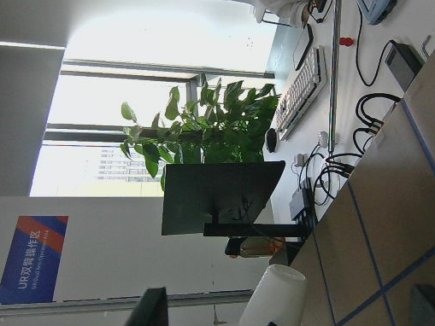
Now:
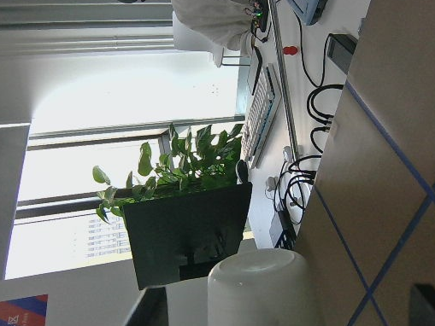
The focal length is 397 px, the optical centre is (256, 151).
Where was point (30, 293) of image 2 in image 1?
[52, 213]
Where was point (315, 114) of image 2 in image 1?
[362, 116]
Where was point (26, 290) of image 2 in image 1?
[49, 209]
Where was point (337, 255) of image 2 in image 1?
[357, 249]
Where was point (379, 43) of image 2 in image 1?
out of view
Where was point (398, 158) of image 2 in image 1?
out of view
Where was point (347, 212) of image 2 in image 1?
[376, 215]
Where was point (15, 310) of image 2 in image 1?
[37, 226]
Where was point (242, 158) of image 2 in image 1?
[273, 127]
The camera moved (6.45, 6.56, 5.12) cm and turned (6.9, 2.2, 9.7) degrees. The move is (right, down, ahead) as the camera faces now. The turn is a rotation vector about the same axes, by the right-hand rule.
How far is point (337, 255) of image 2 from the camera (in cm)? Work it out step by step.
Match in image 1: (357, 249)
Lens distortion: small
With the camera's turn undone = (357, 249) rotated by (-6.9, -2.2, -9.7) degrees = (364, 282)
Disparity in x = 364 - 337 = 27 px
Pixels from centre = 364 - 256 = 108 px
Depth = (focal length * move right - pixels from centre * move ahead) / disparity = (397 * 6.45 - 108 * 5.12) / 27 = (2560.65 - 552.96) / 27 = 2007.69 / 27 = 74.4 cm
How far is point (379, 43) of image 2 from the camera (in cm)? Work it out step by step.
Match in image 1: out of view, so can't triangulate
Depth by eye ~ 53.4 cm
